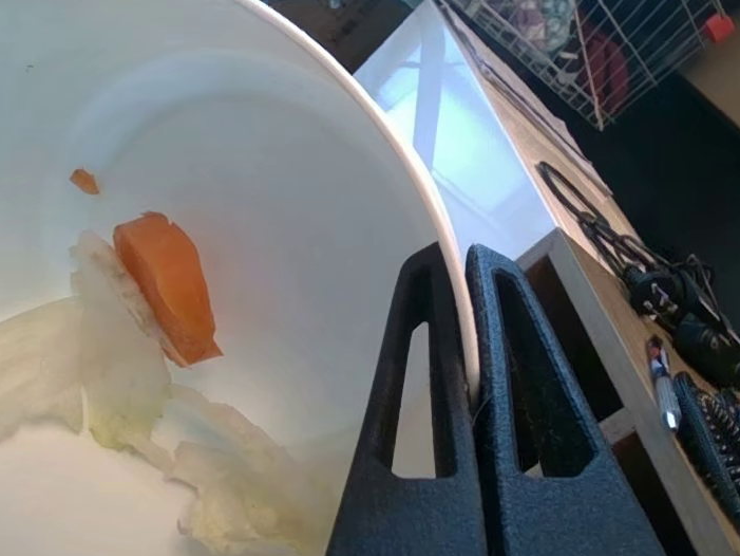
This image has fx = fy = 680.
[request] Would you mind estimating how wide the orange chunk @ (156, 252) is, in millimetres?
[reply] 14 millimetres.
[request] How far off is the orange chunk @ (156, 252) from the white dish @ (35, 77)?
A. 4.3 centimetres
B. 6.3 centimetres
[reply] A
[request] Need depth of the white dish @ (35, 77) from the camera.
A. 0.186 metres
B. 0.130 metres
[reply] B
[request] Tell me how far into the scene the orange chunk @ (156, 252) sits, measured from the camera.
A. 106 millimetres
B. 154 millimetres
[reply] B
